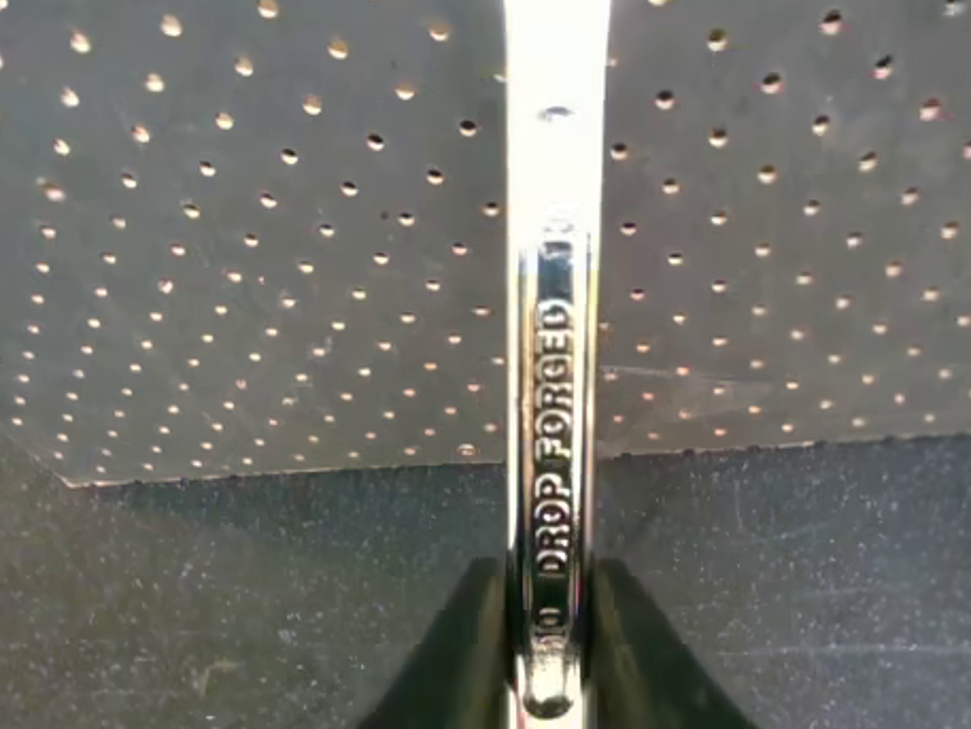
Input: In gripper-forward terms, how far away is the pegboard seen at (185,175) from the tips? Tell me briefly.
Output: That'd be 12.1 centimeters.
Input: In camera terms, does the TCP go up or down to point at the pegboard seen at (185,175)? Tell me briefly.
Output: Up, in the camera frame.
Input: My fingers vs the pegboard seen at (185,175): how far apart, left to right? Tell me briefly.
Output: Roughly 10.7 centimeters left for the pegboard seen at (185,175).
